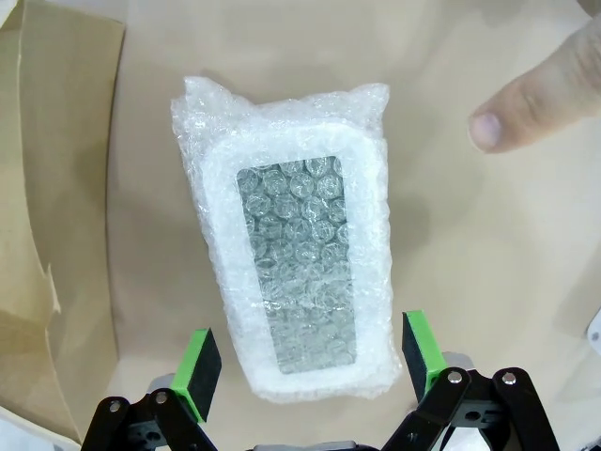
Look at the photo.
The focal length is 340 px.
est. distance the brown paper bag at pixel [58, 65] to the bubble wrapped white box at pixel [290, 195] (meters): 0.109
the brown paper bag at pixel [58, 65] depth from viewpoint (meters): 0.098
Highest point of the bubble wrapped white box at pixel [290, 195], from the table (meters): 0.058
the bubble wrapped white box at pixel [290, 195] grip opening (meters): 0.078
